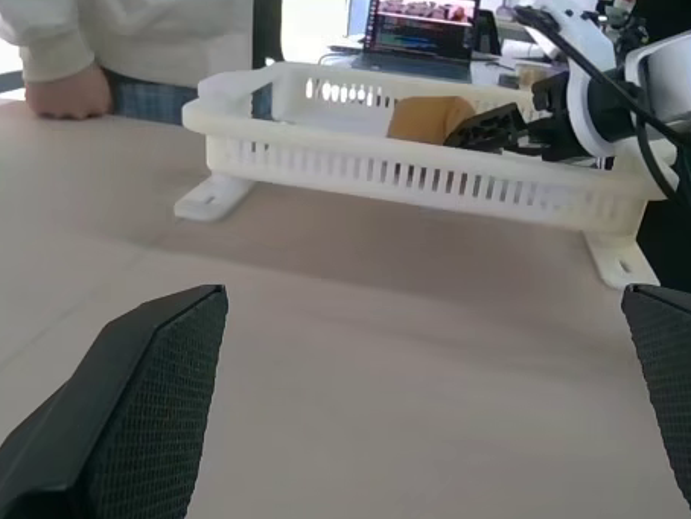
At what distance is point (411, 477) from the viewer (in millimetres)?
267

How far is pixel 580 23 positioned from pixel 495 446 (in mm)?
259

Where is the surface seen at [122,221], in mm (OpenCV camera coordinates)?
(-175, -30, 482)

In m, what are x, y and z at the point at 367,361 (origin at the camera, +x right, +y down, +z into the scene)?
(0.013, 0.058, 0.344)

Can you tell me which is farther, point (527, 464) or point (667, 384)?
point (527, 464)

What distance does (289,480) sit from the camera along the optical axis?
0.858 ft

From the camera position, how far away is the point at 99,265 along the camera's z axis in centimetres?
41.8

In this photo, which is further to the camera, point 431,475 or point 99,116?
point 99,116

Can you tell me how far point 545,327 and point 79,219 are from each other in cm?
35.8

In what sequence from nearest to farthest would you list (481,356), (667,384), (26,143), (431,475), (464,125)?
(667,384) < (431,475) < (481,356) < (464,125) < (26,143)

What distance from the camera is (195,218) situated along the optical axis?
49.4 centimetres

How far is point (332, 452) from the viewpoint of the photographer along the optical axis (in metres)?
0.28

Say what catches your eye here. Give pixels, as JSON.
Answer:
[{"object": "laptop", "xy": [417, 19]}]

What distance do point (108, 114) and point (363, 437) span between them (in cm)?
63.4

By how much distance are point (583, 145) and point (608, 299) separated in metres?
0.12

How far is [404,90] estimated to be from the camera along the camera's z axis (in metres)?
0.63

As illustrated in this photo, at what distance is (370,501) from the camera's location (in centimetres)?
25.3

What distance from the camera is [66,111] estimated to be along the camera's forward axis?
724 mm
